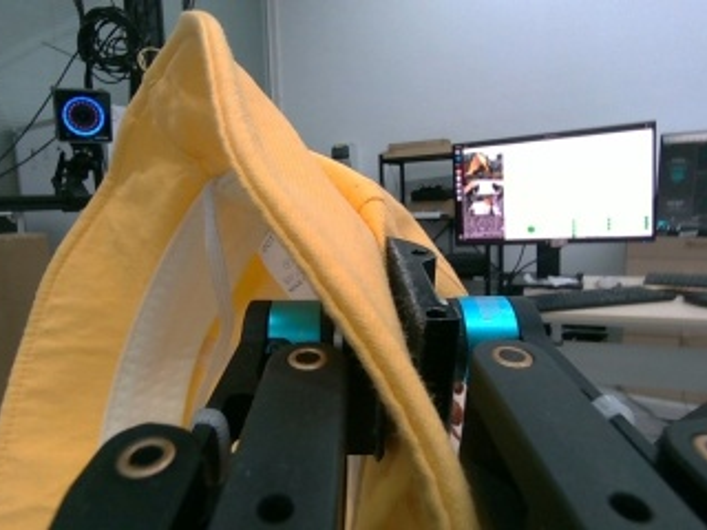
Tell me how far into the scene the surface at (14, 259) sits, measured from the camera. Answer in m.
~1.66 m
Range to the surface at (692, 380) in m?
~1.67 m
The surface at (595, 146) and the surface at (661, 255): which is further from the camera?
the surface at (661, 255)
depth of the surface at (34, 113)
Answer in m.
~2.41 m
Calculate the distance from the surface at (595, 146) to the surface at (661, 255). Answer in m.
~0.93 m
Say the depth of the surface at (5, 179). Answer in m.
~2.30 m
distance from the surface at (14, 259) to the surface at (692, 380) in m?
~2.40 m
